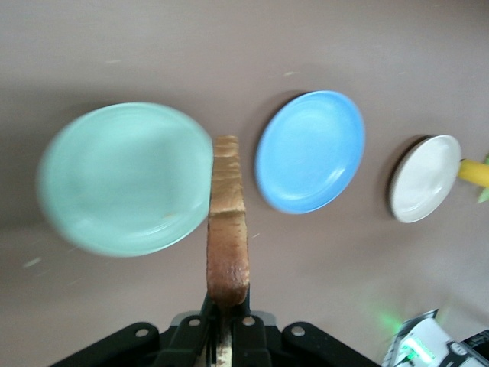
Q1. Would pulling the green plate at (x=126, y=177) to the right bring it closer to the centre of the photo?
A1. yes

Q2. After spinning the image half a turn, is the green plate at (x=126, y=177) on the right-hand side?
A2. yes

